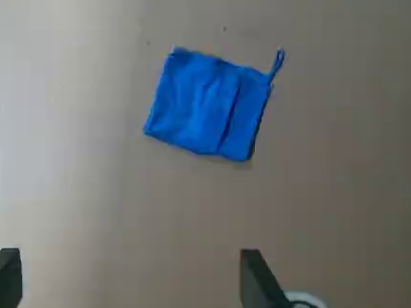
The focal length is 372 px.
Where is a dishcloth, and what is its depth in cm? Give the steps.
Pixel: (210, 102)
Opposite edges: (161, 76), (263, 110)
Apparent size = √((263 − 161)² + (110 − 76)²) = 108 px
Actual size ≈ 17.1 cm
Depth = focal length × actual size ÷ apparent size = 372 × 17.1 ÷ 108 = 58.9 cm
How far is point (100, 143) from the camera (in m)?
0.607
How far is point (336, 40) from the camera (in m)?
0.577
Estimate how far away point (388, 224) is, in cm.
60.2
